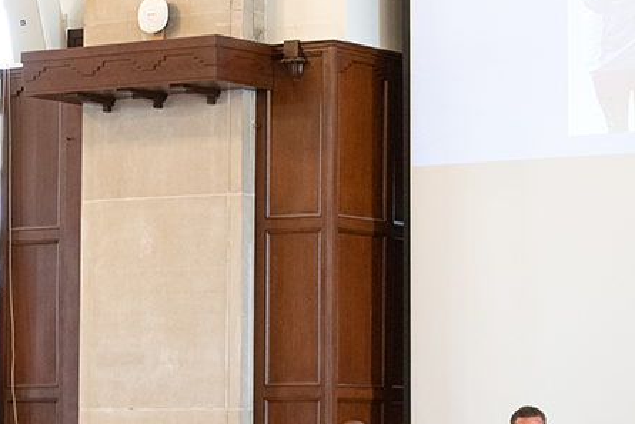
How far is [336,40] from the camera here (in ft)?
32.9

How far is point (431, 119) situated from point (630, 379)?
186 cm

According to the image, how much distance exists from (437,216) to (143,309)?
5.82 ft

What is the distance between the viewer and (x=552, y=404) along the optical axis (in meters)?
9.66

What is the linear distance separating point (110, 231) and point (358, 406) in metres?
1.77

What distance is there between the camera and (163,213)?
33.8 ft

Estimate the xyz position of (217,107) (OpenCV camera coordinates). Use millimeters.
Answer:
(-571, -595, 10243)

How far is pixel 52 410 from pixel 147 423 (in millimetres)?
950

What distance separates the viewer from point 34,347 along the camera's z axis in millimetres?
11031

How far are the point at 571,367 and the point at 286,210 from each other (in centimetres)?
183

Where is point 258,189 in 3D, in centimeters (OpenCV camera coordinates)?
(-33, -13, 1022)

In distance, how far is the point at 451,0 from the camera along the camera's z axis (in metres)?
10.1

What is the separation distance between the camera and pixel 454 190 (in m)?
10.0

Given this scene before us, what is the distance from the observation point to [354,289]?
10.2m

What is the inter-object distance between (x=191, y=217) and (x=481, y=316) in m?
1.74

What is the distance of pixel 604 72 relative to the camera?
9594 mm

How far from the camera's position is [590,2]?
9.66 meters

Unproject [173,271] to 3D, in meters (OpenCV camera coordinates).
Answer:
(-0.82, 0.34, 10.25)
